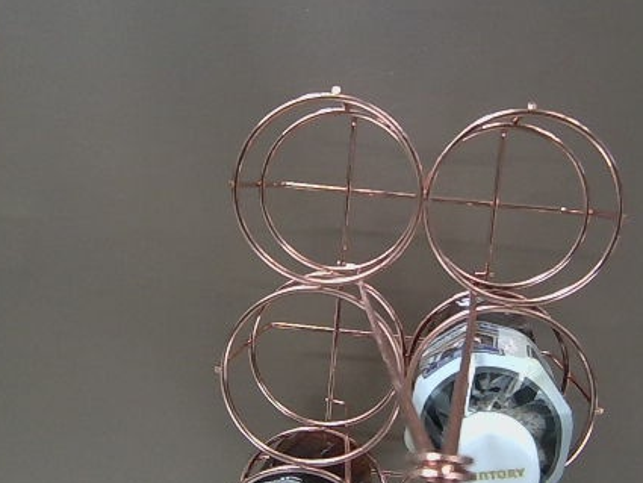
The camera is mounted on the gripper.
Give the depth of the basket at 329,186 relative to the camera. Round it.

47 centimetres.

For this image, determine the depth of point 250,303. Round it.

47 centimetres.

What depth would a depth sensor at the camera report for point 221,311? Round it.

48 centimetres.

